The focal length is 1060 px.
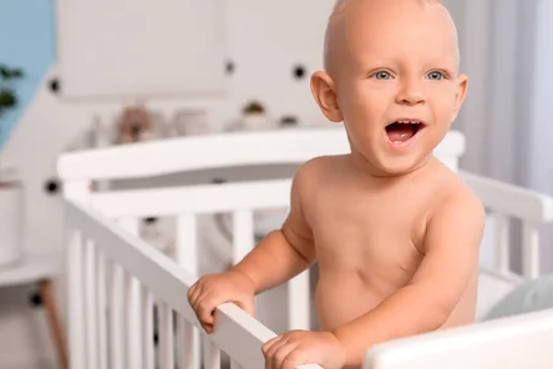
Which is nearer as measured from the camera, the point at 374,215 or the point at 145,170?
the point at 374,215

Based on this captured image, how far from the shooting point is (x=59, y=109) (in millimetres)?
2909

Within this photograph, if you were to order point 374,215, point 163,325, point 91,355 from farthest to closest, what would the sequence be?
point 91,355
point 163,325
point 374,215

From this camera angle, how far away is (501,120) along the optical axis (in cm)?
270

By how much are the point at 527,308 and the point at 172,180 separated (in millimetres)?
1523

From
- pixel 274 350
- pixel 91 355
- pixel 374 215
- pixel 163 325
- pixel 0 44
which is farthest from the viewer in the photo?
pixel 0 44

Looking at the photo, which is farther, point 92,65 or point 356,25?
point 92,65

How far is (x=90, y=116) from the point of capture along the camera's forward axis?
293 centimetres

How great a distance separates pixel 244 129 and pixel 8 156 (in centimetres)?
65

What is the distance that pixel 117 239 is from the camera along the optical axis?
4.53 feet

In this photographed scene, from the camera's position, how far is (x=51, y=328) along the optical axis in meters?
2.78

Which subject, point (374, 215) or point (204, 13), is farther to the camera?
point (204, 13)

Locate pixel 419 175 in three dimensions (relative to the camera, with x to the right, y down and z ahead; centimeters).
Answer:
(14, -1, 102)

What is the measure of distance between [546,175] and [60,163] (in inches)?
47.2

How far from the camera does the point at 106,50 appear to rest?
115 inches

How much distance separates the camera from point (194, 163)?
6.20 feet

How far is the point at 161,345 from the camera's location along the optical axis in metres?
1.21

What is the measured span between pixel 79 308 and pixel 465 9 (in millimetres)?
1682

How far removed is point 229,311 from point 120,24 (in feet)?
6.71

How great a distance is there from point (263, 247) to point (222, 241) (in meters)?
1.52

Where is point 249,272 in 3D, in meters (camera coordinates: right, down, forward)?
(-0.03, 0.09, 1.12)

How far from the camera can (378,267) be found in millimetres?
1027

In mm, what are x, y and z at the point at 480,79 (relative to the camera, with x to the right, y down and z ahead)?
(538, -278, 2778)
